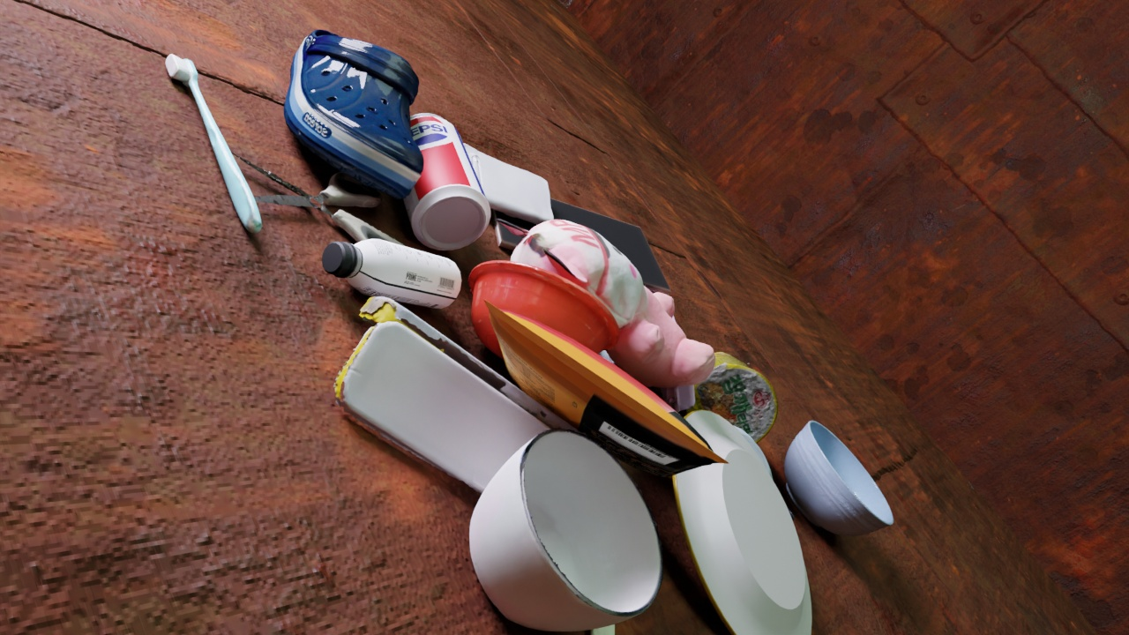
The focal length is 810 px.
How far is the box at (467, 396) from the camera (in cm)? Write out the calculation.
Opposite edges: (380, 298), (571, 431)
Actual size ≈ 15.8 cm
Size in pixels = sqrt((571 - 380)^2 + (431 - 298)^2) = 233 px
Distance = focal length * actual size / size in pixels = 810 * 15.8 / 233 = 54.9 cm
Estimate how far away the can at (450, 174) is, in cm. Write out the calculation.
Opposite edges: (413, 114), (468, 245)
Actual size ≈ 13.0 cm
Size in pixels = sqrt((468 - 413)^2 + (245 - 114)^2) = 142 px
Distance = focal length * actual size / size in pixels = 810 * 13.0 / 142 = 74.2 cm
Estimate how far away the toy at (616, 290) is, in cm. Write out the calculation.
Opposite edges: (534, 227), (702, 382)
Actual size ≈ 20.4 cm
Size in pixels = sqrt((702 - 534)^2 + (382 - 227)^2) = 229 px
Distance = focal length * actual size / size in pixels = 810 * 20.4 / 229 = 72.2 cm
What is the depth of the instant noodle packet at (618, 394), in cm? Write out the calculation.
Opposite edges: (486, 302), (717, 462)
Actual size ≈ 19.1 cm
Size in pixels = sqrt((717 - 486)^2 + (462 - 302)^2) = 281 px
Distance = focal length * actual size / size in pixels = 810 * 19.1 / 281 = 55.1 cm
